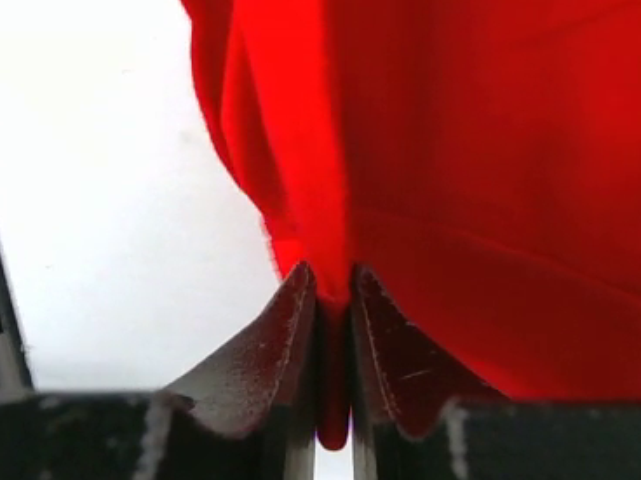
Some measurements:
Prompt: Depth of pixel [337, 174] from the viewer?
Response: 0.135 m.

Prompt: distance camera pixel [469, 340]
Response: 0.151 m.

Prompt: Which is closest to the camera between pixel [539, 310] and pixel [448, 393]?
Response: Pixel [448, 393].

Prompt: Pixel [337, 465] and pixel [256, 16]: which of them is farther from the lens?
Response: Pixel [337, 465].

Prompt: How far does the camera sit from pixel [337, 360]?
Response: 0.121 m.

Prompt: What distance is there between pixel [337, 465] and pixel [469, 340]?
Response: 0.069 m.

